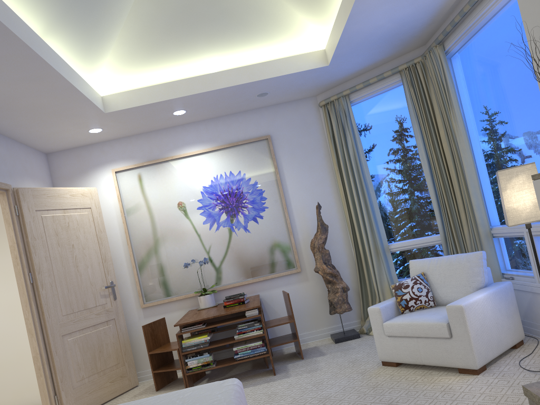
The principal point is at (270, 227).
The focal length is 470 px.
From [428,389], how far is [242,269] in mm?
2405

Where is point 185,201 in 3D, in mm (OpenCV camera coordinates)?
(-873, -268, 4845)

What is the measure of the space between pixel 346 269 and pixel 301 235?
0.58 metres

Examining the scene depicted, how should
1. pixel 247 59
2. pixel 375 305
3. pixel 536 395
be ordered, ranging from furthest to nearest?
pixel 247 59, pixel 375 305, pixel 536 395

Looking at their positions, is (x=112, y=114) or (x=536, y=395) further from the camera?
(x=112, y=114)

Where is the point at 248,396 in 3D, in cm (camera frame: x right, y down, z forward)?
(-17, 128, 353)

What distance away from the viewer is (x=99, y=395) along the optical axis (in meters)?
4.21

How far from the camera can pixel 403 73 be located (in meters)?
4.24

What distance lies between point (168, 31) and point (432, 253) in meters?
3.03

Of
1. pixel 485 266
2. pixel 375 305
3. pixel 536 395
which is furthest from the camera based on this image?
pixel 375 305

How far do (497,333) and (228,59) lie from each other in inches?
121

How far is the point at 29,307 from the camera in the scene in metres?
3.85

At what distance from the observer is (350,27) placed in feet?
11.2

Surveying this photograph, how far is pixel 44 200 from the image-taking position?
13.6 ft

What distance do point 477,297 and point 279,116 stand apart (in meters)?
2.78

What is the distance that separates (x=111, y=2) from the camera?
336 centimetres

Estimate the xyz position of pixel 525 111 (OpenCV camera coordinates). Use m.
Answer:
(1.69, -0.77, 3.09)

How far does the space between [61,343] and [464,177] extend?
3685mm

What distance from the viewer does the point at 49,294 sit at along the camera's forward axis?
3982 mm

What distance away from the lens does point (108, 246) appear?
466 centimetres

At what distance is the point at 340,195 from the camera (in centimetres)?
486

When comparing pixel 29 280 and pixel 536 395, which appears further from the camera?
pixel 29 280

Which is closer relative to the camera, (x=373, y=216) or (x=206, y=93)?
(x=206, y=93)
